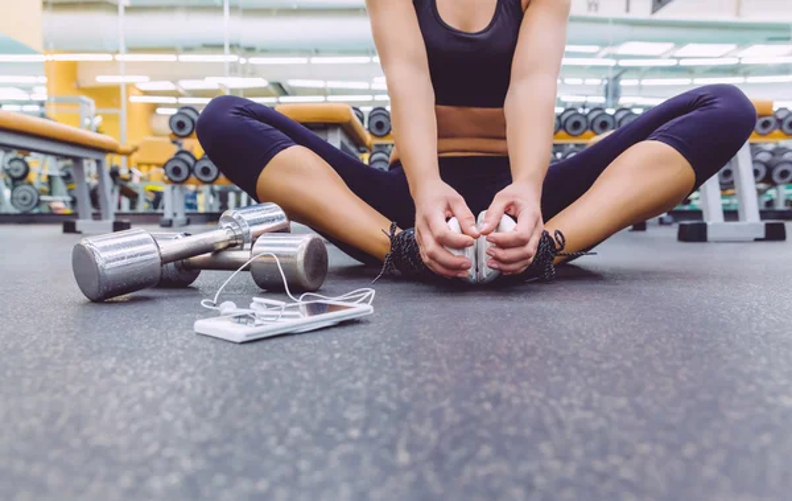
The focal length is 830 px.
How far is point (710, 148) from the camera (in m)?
0.891
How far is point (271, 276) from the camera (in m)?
0.794
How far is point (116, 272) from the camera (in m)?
0.726
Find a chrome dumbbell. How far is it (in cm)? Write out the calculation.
Position in the image: (148, 257)
Endpoints: (74, 275), (285, 217)
Apparent size = sqrt((285 - 74)^2 + (275 - 217)^2) = 219 px
Actual size: about 19.7 cm
Depth = focal length * actual size / apparent size = 830 * 19.7 / 219 = 74.7 cm
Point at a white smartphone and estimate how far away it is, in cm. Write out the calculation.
Position in the image: (284, 323)
Endpoints: (196, 332), (372, 309)
Apparent size = sqrt((372 - 196)^2 + (332 - 309)^2) = 177 px
Actual size: about 13.1 cm
Depth = focal length * actual size / apparent size = 830 * 13.1 / 177 = 61.4 cm
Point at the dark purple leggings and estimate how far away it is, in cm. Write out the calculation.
Position in the image: (479, 176)
Endpoints: (214, 160), (745, 140)
Apparent size = sqrt((745 - 214)^2 + (160 - 140)^2) = 531 px
Actual size: about 60.5 cm
Depth = focal length * actual size / apparent size = 830 * 60.5 / 531 = 94.6 cm
